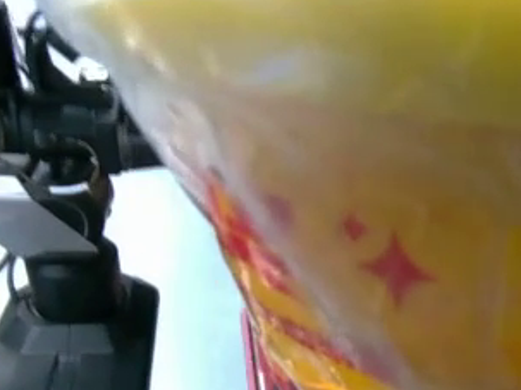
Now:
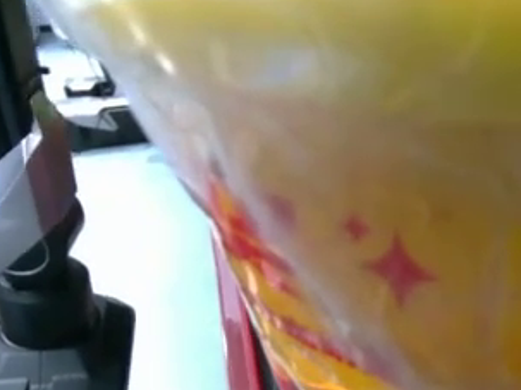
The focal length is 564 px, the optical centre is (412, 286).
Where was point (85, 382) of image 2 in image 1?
[111, 356]
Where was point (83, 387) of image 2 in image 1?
[109, 361]
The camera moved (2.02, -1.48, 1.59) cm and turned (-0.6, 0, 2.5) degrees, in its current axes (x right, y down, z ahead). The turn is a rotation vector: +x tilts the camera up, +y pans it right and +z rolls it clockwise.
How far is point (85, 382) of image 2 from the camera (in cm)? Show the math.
Same point in image 1: (111, 356)
Lens distortion: small
Corrected for the turn = (111, 356) rotated by (0.6, 0, -2.5) degrees = (115, 363)
Shift in x = 115 - 85 = 30 px
Pixels from centre = 115 - 412 = -297 px
Depth = (focal length * move right - pixels from centre * move ahead) / shift = (564 * 2.02 - (-297) * 1.59) / 30 = (1139.28 - (-472.23)) / 30 = 1611.51 / 30 = 53.7 cm
